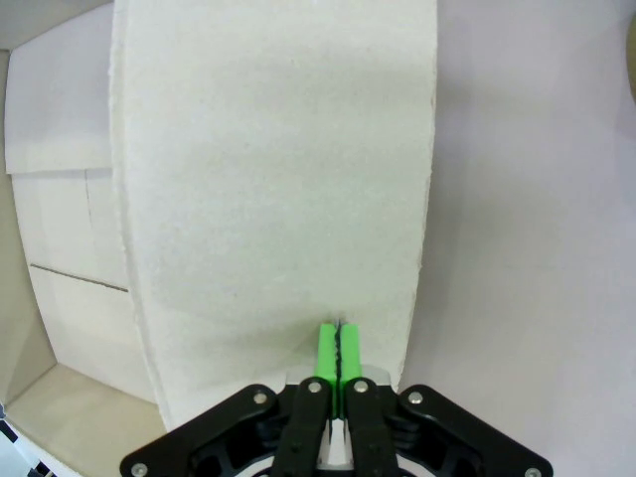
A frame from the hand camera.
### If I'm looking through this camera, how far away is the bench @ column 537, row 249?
18.3 cm.

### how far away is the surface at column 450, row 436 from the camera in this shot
7.9 cm.

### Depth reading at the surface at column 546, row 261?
18.4 cm.

